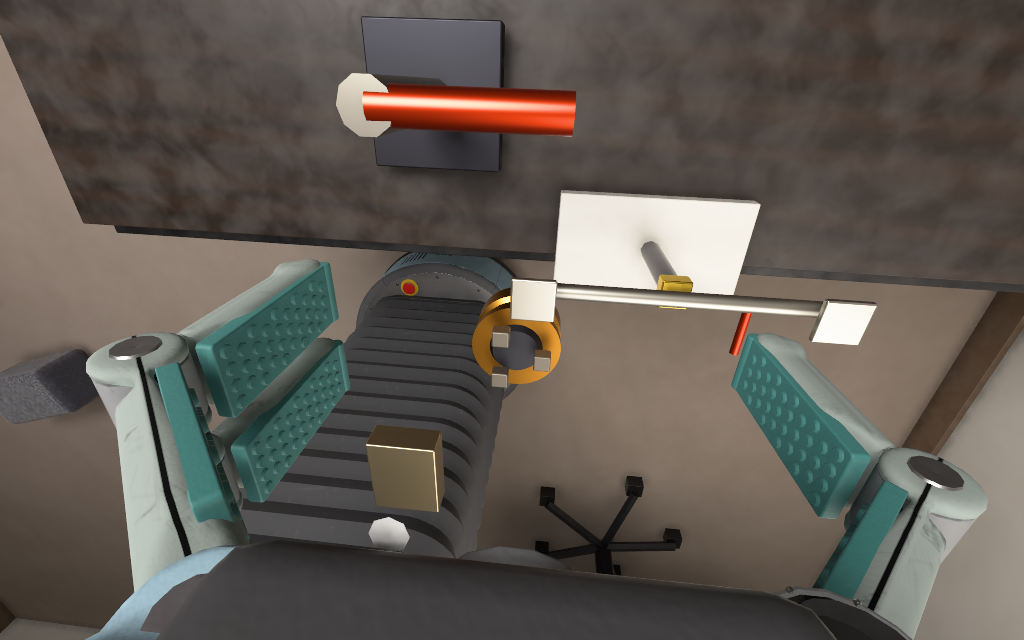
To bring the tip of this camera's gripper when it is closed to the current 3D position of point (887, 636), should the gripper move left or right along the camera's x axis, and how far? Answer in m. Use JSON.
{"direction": "right", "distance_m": 0.028}

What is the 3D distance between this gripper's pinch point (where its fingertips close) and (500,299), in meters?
0.417

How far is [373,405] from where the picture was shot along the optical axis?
2.564ft

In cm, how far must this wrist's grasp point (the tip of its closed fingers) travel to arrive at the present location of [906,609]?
9.2

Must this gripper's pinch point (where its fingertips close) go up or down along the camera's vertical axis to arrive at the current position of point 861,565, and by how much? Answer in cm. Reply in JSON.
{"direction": "down", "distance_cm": 2.8}

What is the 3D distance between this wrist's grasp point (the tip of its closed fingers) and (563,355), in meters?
1.382

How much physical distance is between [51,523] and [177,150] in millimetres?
2952

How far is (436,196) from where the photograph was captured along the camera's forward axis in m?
0.528

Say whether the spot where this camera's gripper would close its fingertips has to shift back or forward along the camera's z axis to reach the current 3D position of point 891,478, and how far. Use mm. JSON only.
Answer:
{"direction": "back", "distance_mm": 54}

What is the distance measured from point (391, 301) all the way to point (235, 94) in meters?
0.682

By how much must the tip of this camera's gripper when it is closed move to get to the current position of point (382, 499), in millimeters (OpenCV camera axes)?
(-145, 184, 332)

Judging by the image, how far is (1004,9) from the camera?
39.8cm

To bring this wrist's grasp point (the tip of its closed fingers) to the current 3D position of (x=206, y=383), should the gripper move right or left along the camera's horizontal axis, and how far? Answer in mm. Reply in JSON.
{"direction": "left", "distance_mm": 72}

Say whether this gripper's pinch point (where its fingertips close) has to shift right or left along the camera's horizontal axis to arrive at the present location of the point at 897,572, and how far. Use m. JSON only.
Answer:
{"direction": "right", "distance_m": 0.048}

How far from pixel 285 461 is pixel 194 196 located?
1.961 feet

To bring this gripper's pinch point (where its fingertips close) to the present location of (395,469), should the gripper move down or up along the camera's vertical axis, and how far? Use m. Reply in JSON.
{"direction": "down", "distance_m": 0.144}

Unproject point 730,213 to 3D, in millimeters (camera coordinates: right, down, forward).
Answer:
(244, -119, 487)

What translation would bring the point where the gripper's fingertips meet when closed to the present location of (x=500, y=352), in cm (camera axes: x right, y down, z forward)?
(-2.1, 3.3, 40.3)

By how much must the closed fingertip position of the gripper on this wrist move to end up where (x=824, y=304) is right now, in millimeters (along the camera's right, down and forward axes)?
(251, -20, 227)

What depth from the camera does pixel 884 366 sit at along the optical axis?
4.603ft
